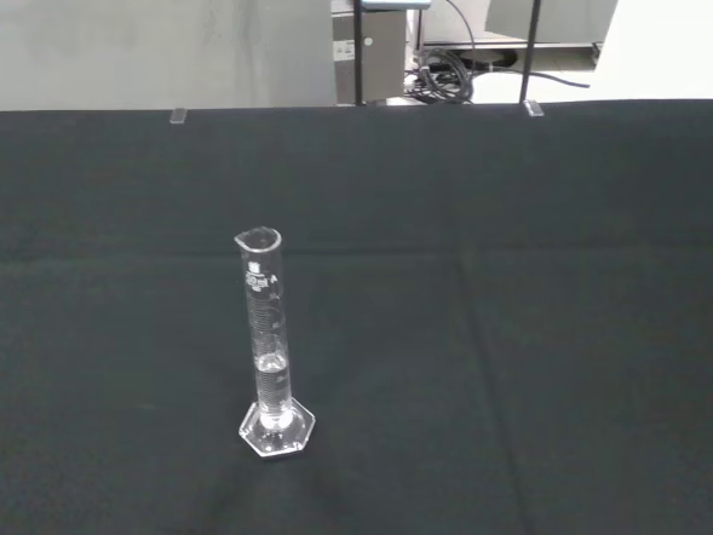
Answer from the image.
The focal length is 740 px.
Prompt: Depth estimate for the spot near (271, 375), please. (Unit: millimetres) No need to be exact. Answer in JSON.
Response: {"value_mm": 556}

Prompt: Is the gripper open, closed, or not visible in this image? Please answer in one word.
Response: Invisible

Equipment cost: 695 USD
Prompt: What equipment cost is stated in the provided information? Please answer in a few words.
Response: 695 USD

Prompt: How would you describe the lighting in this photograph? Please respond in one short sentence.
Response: The scene is adequately lit, although the area at the upper right is very bright.

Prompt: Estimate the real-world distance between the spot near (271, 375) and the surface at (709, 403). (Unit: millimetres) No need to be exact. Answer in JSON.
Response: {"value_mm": 376}

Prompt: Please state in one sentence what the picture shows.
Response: The picture shows a clear graduated cylinder containing a transparent liquid, standing on a surface covered with dark cloth.

